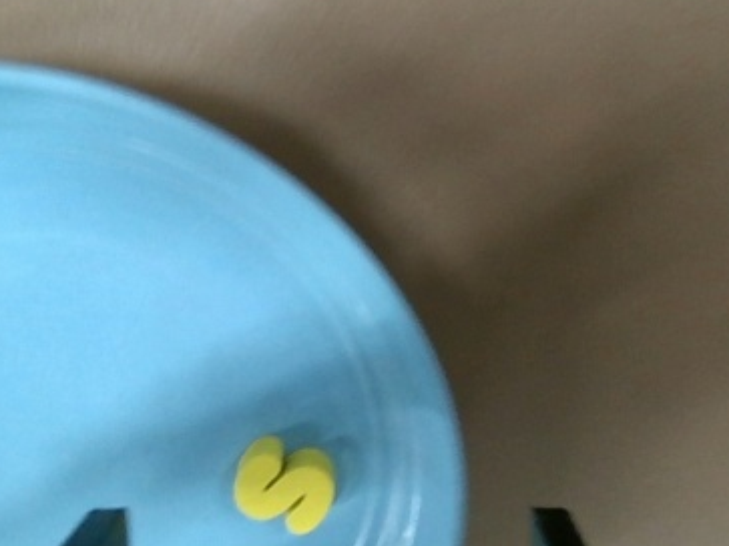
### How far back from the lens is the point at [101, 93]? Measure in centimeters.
14.5cm.

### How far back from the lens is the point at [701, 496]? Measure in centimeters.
20.2cm.

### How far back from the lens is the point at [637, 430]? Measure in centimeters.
19.6cm.

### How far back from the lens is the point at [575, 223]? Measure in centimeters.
17.9cm.

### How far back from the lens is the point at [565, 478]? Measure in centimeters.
20.1cm.

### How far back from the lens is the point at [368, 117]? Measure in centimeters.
17.2cm.

